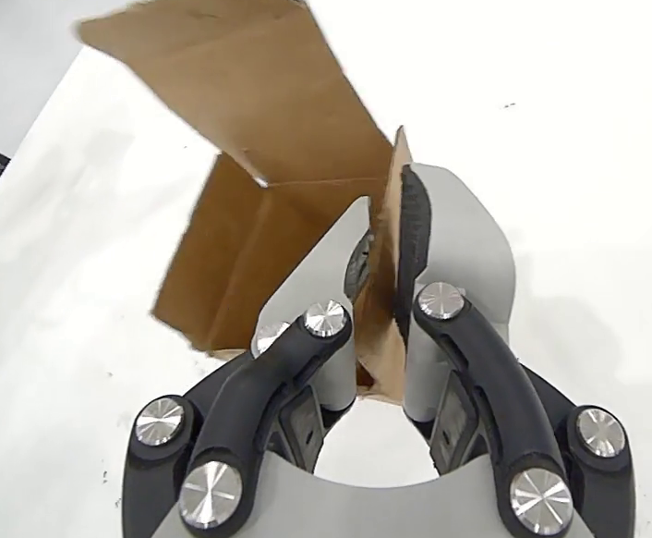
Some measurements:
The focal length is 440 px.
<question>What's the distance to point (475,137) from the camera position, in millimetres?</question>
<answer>269 mm</answer>
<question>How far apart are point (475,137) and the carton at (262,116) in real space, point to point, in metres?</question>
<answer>0.174 m</answer>
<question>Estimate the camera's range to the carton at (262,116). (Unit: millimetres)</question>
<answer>143 mm</answer>
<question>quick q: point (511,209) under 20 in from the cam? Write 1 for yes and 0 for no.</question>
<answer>1</answer>
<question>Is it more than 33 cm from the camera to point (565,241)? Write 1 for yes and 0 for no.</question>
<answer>0</answer>
